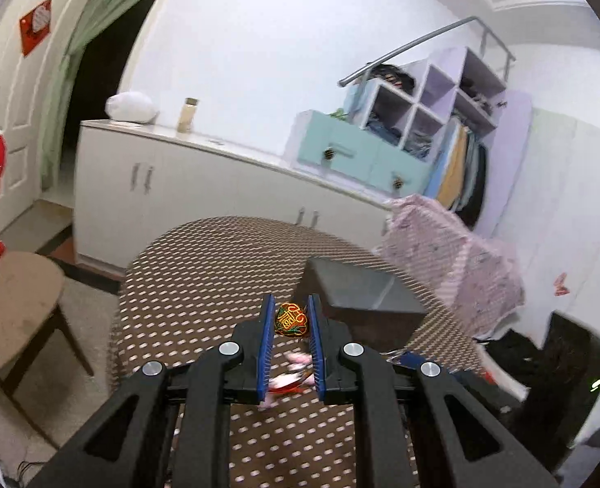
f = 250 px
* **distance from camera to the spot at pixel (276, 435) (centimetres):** 14.6
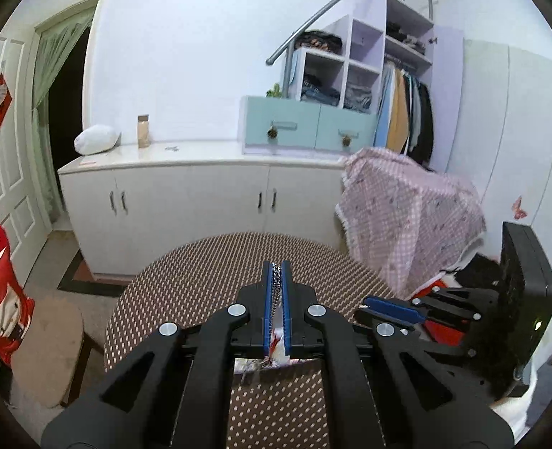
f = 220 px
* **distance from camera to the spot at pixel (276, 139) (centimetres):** 103.0
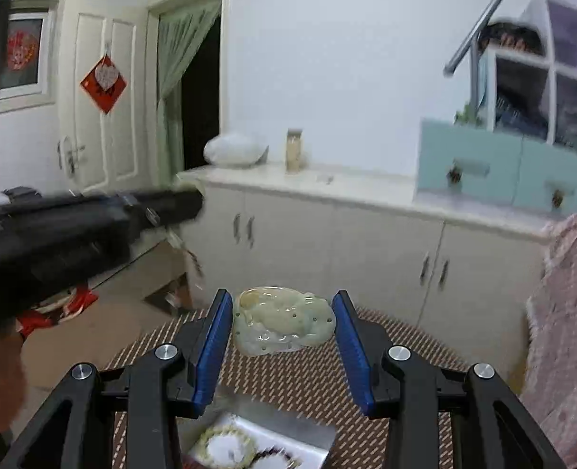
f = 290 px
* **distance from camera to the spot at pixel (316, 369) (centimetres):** 38.5
